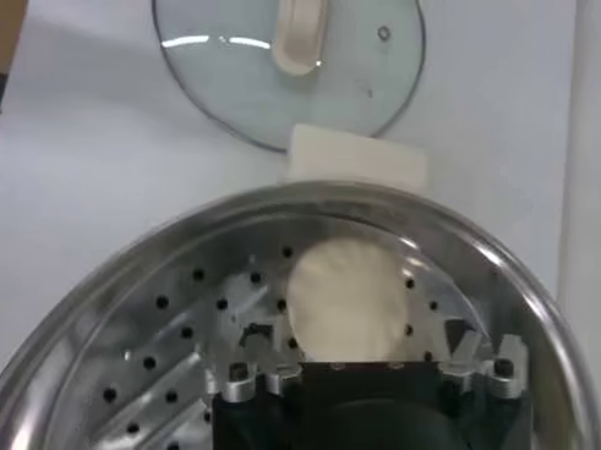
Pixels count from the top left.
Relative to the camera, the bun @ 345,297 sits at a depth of 24.7 cm.
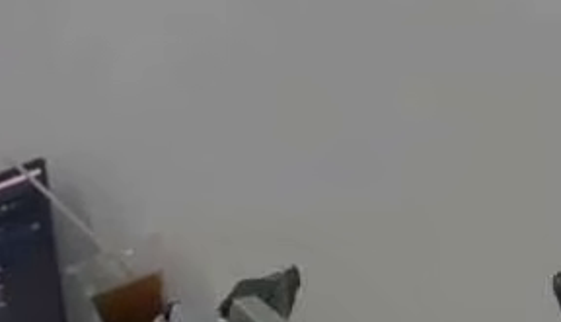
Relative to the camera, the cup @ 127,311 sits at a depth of 73.9 cm.
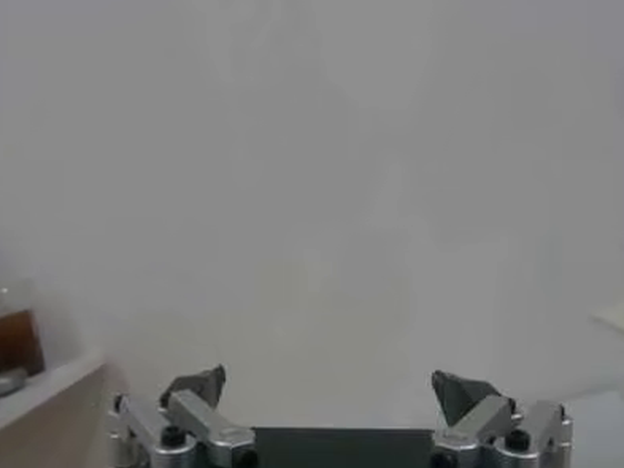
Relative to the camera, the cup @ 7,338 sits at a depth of 67.6 cm.
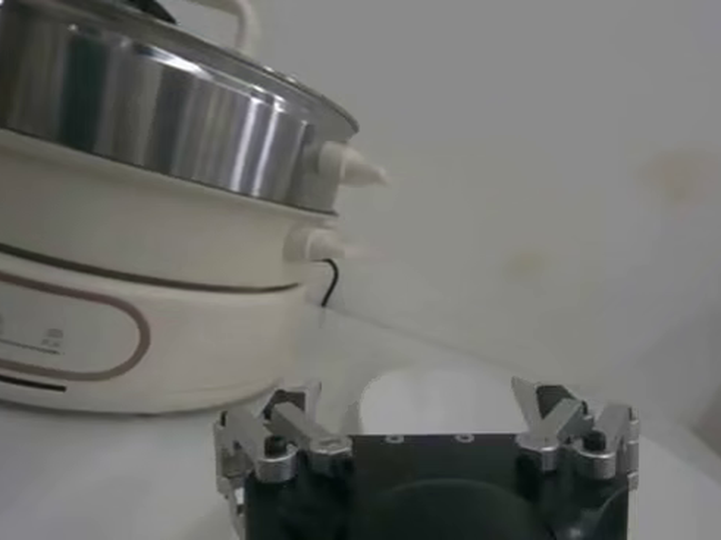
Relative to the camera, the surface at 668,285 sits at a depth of 62.4 cm.
